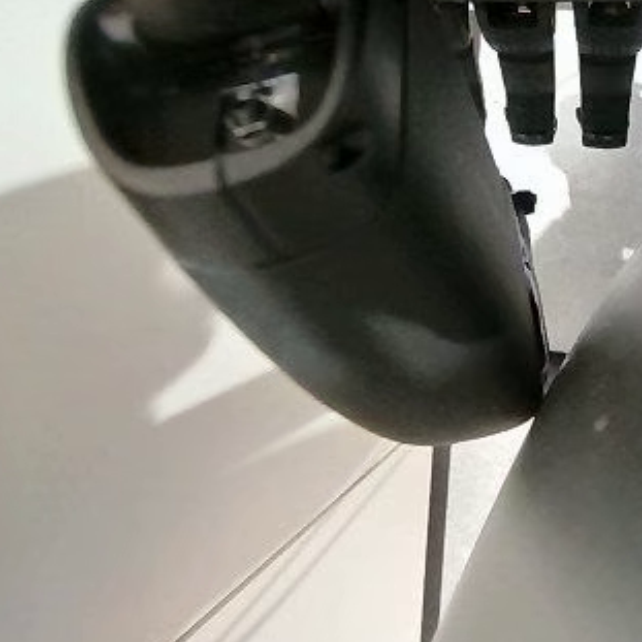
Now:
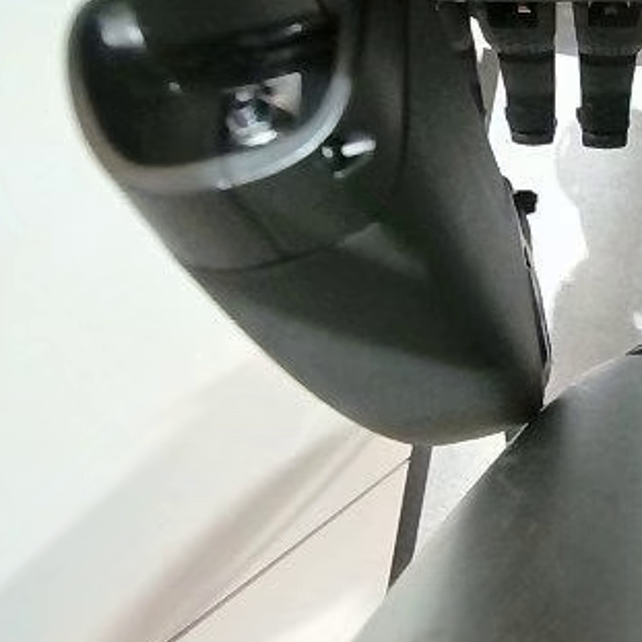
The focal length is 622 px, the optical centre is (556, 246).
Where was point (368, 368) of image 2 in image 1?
on the gripper
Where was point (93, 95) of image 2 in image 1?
on the gripper
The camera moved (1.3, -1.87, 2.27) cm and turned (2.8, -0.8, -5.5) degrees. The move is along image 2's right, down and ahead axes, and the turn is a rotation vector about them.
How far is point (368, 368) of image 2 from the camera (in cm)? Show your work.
Same point in image 1: it moves with the camera, so can't triangulate
Depth ≈ 6.9 cm
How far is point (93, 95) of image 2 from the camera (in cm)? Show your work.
Same point in image 1: it moves with the camera, so can't triangulate
Depth ≈ 5.3 cm
